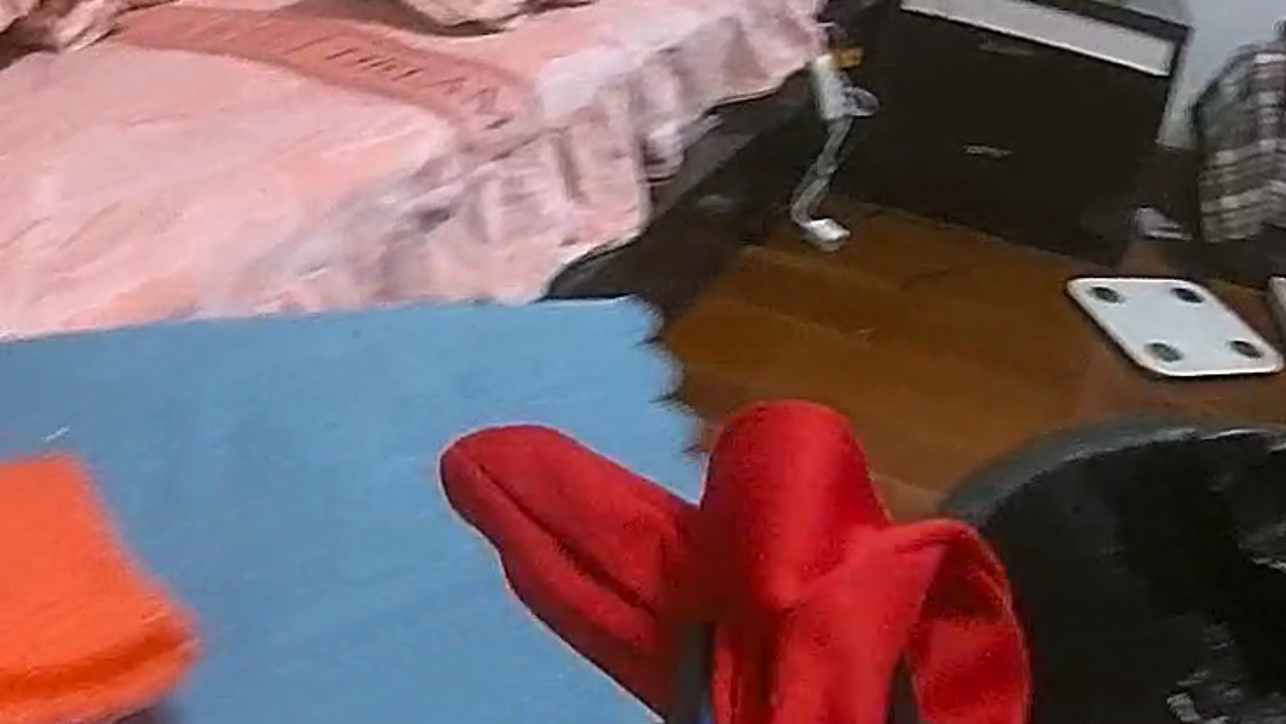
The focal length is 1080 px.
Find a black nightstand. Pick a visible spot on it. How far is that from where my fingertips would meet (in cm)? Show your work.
Where the fingertips would meet: pixel (789, 678), depth ≈ 13.1 cm
Black nightstand: pixel (1021, 83), depth ≈ 173.6 cm
Ahead = object depth - fingertip depth = 173.6 - 13.1 = 160.5 cm
Right of the fingertips ≈ 38.8 cm
Down from the fingertips ≈ -56.6 cm
Total distance = √(ahead² + right² + down²) = √(160.5² + 38.8² + (-56.6)²) = 174.6 cm
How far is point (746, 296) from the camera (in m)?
1.580
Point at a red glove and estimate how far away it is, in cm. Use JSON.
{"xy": [816, 595], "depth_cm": 10.4}
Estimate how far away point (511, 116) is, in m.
0.918
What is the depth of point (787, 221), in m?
1.796
